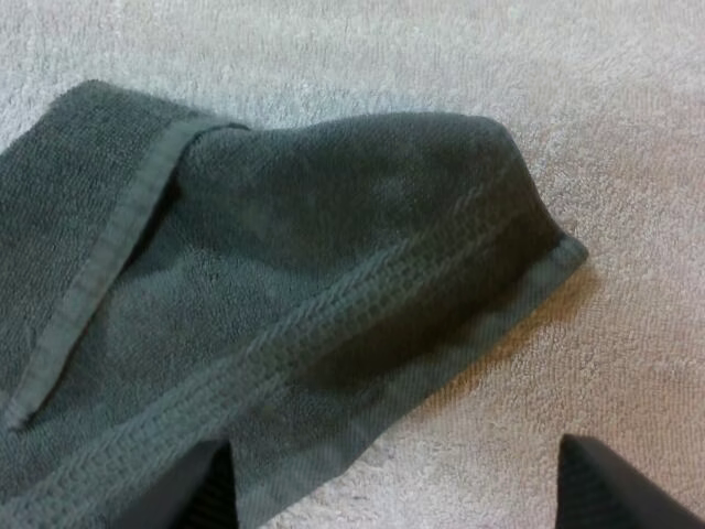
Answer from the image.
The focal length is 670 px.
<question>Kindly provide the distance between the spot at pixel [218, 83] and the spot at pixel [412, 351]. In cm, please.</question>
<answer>14.6</answer>
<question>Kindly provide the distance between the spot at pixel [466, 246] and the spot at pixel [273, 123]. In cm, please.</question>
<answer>10.2</answer>
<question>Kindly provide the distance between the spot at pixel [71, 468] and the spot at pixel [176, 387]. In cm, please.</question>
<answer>5.4</answer>
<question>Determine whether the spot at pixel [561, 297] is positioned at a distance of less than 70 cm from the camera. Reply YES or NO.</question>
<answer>YES</answer>
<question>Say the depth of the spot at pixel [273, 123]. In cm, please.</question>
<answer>30.0</answer>
